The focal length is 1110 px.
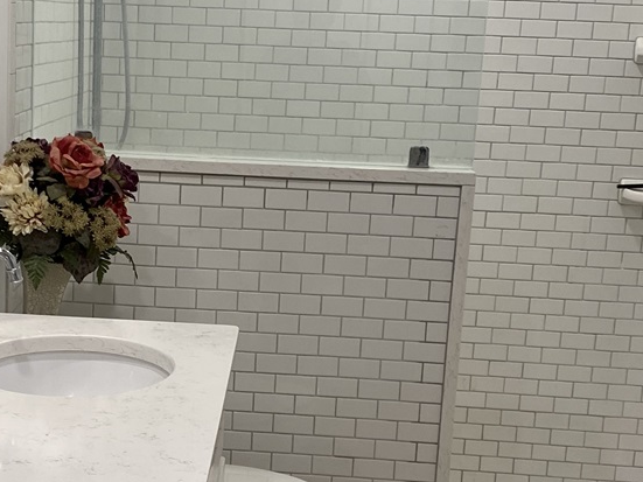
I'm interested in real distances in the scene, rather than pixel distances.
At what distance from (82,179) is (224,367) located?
0.67 m

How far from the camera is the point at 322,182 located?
2944 mm

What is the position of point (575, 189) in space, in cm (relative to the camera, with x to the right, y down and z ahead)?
(84, -17, 386)

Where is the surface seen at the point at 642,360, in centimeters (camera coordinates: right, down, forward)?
(108, 40, 397)

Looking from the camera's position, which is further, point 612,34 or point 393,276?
point 612,34

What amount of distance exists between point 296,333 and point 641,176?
145 cm

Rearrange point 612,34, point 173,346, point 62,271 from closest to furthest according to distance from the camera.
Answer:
point 173,346 < point 62,271 < point 612,34

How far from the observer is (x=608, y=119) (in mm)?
3815

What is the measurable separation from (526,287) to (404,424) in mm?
1022

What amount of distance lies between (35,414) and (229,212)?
1303 millimetres

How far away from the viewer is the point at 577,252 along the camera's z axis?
12.8ft

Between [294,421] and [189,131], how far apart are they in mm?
849

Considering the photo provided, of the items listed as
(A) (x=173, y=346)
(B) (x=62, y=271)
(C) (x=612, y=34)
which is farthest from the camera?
(C) (x=612, y=34)

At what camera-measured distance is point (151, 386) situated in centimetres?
193

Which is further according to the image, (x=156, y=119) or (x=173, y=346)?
(x=156, y=119)

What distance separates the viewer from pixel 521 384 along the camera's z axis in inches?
157

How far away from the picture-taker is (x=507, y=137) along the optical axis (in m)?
3.84

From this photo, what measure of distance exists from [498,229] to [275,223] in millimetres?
1170

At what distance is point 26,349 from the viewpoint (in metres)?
2.14

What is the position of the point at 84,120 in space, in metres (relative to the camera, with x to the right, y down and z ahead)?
(-0.65, -0.33, 3.00)

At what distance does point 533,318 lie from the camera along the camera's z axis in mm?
3950

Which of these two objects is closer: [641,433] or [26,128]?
[26,128]

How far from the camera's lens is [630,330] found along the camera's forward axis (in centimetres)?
394
